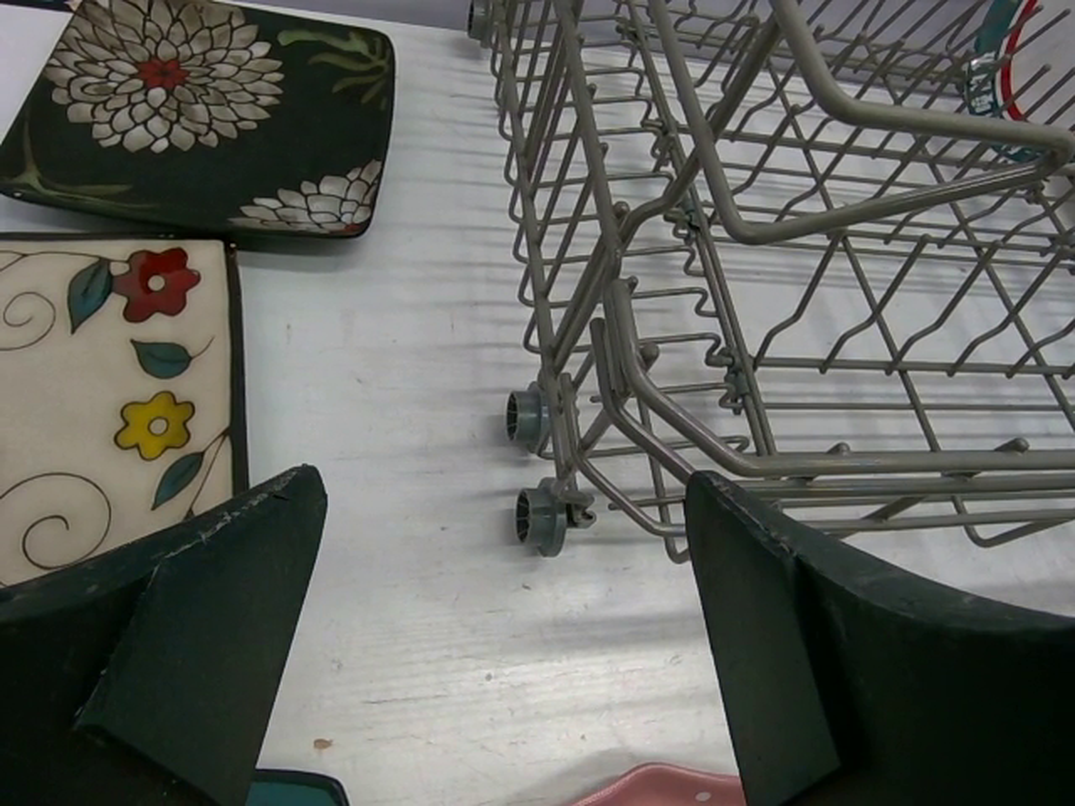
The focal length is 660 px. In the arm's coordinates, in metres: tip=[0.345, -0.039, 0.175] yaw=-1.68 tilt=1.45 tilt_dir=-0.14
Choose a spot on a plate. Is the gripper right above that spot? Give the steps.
Plate: at (219, 118)
Spot straight below the gripper: (429, 645)
Gap right in the image ≈ -0.154 m
Gap up in the image ≈ 0.298 m
Image right, in the arm's axes = (cos(yaw), sin(yaw)) = (cos(-1.68), sin(-1.68)) = (-0.109, -0.994)
Image up, in the arm's axes = (-sin(yaw), cos(yaw)) = (0.994, -0.109)
Move = gap right × image right + gap up × image up = -0.154 × (-0.109, -0.994) + 0.298 × (0.994, -0.109) = (0.313, 0.121) m
Goal = tip + move = (0.345, -0.039) + (0.313, 0.121) = (0.658, 0.082) m
Distance to move = √(0.313² + 0.121²) = 0.336 m
Lined up (within 0.02 m)? 0.336 ≥ 0.02, so no
